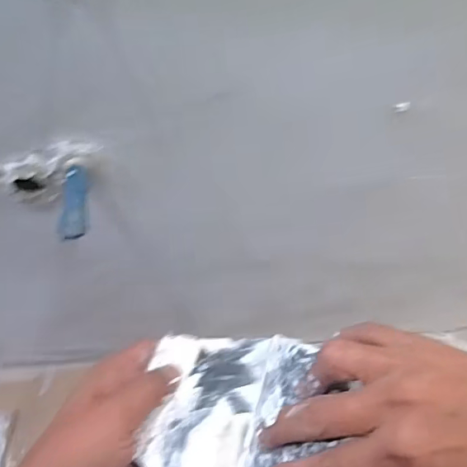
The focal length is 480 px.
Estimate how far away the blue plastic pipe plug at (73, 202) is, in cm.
47.3
